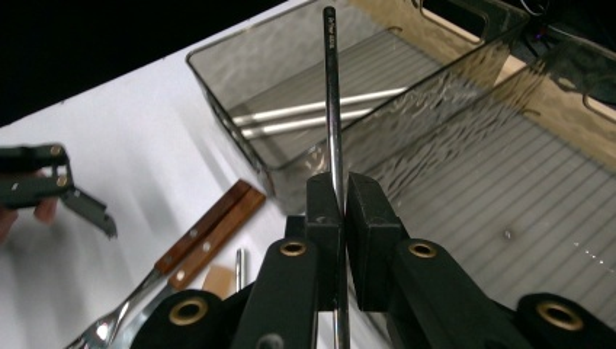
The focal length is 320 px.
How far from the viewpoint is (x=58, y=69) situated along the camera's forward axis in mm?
392

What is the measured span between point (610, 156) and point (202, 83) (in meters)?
0.34

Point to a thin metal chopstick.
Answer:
(331, 109)

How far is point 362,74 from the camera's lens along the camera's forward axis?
0.35m

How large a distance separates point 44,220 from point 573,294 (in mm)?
364

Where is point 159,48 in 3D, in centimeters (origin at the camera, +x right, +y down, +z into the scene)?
(-20.9, -17.9, 44.2)

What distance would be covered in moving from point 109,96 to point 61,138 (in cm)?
6.9

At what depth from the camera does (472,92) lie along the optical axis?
29.8 cm

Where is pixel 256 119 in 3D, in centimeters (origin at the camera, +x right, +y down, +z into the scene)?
(-5.1, -5.6, 31.6)

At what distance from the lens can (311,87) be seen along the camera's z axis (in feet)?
1.13

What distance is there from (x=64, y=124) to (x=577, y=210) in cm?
49.8

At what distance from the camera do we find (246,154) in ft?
0.86

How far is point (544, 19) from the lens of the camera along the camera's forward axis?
1.28m

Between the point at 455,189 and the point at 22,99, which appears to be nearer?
the point at 455,189

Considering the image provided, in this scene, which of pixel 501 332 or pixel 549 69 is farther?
pixel 549 69

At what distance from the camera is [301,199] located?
0.25 metres

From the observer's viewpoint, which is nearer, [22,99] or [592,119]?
[592,119]

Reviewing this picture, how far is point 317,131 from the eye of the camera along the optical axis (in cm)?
30.9
